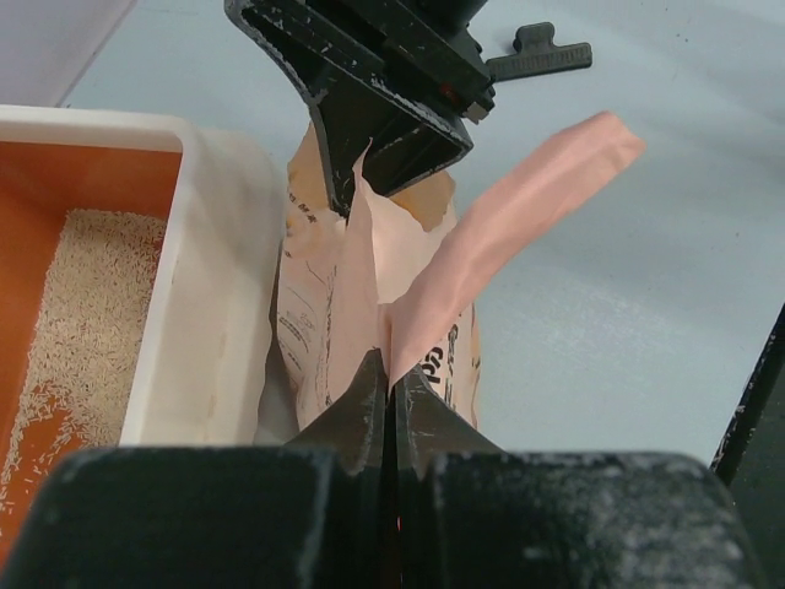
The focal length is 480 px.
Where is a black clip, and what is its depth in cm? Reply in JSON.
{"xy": [537, 58], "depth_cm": 45.4}
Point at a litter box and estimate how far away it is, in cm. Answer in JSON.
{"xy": [107, 165], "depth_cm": 36.9}
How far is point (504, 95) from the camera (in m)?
0.458
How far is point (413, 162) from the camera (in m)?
0.206
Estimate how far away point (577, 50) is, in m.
0.452
